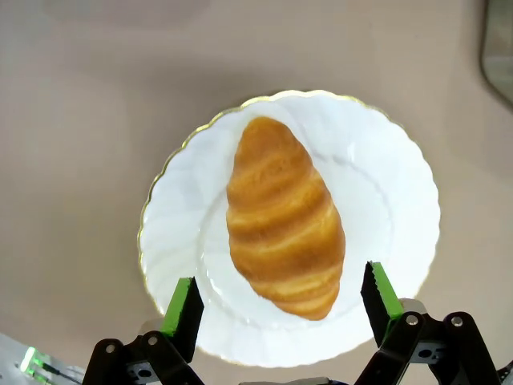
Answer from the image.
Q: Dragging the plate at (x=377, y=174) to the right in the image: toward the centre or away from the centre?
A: away from the centre
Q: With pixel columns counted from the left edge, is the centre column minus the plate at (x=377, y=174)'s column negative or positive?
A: negative
